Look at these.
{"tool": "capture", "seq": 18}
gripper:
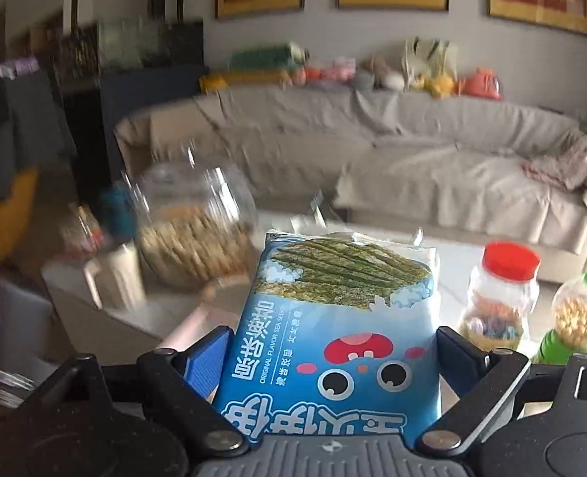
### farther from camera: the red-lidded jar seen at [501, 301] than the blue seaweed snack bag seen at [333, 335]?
Yes.

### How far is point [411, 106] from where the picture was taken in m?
Around 1.837 m.

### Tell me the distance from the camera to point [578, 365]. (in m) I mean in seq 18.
Around 0.068 m.

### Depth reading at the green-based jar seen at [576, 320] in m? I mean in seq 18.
Around 0.300 m.

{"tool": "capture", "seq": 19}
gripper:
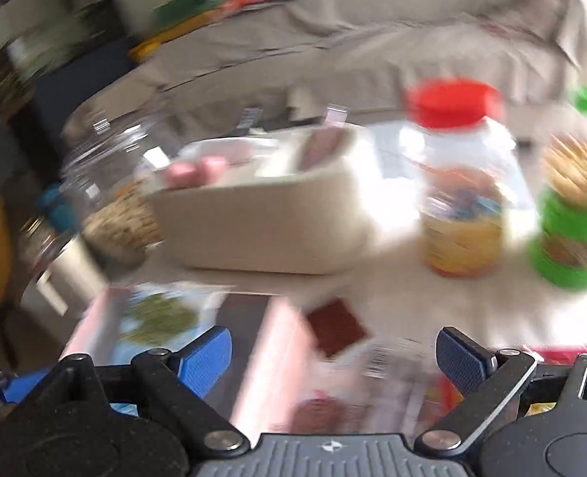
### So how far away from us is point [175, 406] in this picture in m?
Around 0.067 m.

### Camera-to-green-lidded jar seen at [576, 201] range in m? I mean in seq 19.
Around 0.211 m.

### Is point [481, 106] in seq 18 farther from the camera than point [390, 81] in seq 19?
Yes.

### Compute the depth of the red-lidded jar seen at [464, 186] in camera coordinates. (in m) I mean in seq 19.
Around 0.242 m.

